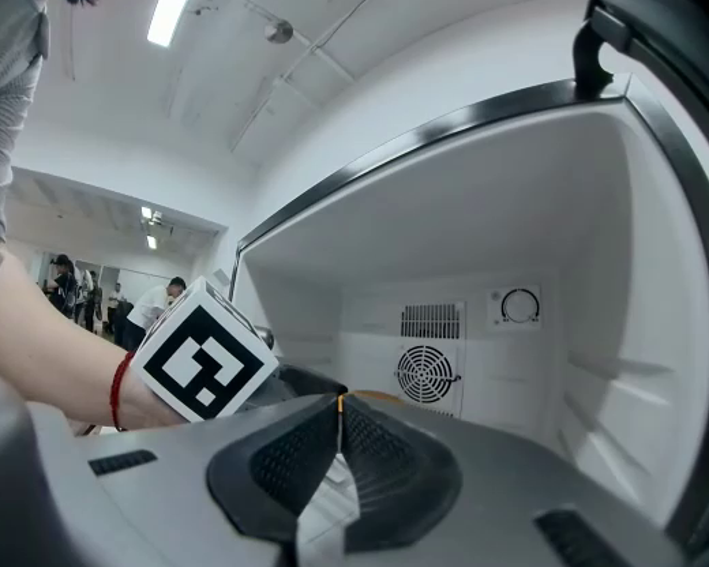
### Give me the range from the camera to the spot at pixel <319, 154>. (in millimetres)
1418 mm from the camera.

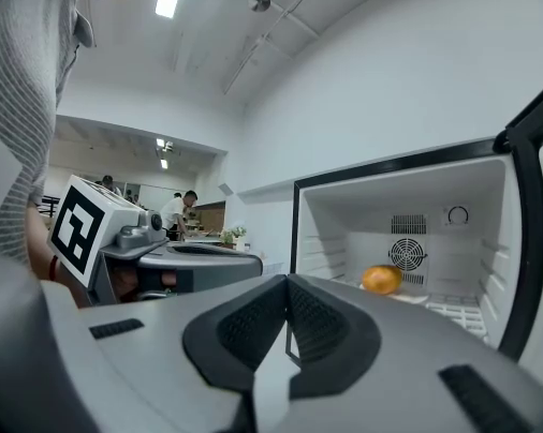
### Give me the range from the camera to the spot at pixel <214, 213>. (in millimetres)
3137 mm from the camera.

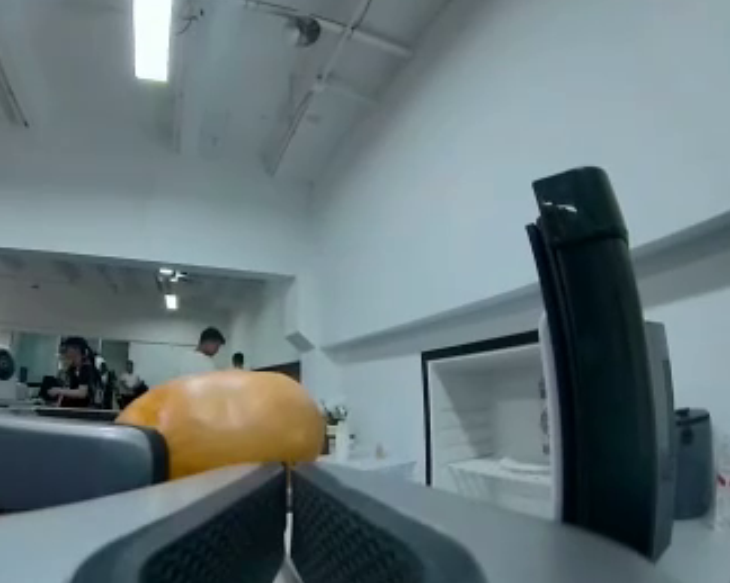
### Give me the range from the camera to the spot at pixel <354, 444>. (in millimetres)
2257 mm from the camera.

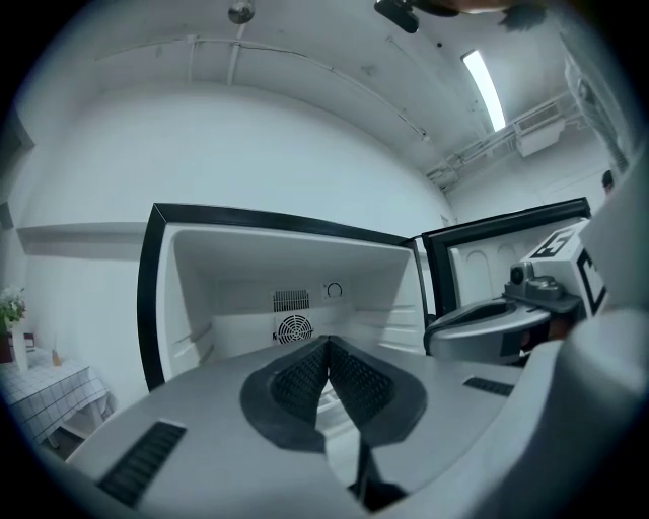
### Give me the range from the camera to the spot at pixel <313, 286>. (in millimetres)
397 mm from the camera.

